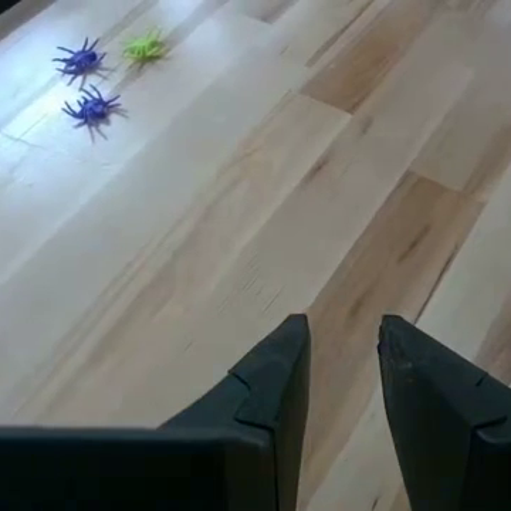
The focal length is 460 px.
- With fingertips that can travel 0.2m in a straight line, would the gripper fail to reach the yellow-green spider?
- yes
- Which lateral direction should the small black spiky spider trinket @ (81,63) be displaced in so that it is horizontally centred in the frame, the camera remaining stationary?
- right
